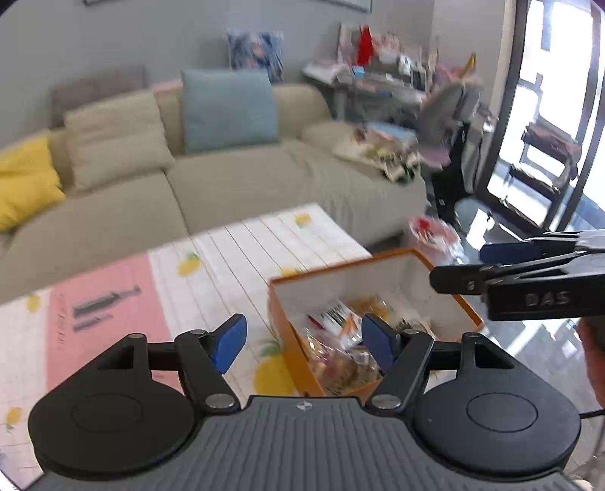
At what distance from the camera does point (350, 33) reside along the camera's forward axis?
1392 mm

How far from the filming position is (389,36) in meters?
1.416

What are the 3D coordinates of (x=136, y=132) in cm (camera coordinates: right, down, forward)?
(-67.4, -48.3, 91.4)

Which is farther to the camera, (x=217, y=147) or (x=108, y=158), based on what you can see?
(x=217, y=147)

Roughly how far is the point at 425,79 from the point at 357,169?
114.5 centimetres

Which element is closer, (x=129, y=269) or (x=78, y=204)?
(x=129, y=269)

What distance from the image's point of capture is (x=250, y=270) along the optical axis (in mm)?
604

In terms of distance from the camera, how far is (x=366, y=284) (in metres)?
0.535

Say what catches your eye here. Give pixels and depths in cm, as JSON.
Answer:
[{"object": "orange box", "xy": [459, 302], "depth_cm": 43.1}, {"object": "low table", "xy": [235, 260], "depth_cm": 62.7}]

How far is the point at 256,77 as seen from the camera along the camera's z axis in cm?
116.3

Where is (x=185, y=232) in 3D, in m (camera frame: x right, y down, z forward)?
(-0.326, -0.056, 0.726)

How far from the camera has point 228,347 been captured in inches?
4.50

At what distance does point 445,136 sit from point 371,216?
2.232ft

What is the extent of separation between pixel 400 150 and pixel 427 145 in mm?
278

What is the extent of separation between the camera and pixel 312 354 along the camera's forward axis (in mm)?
358

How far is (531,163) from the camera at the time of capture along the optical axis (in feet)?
5.083

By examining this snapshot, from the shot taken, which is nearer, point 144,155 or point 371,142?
point 144,155

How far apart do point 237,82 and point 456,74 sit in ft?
5.662
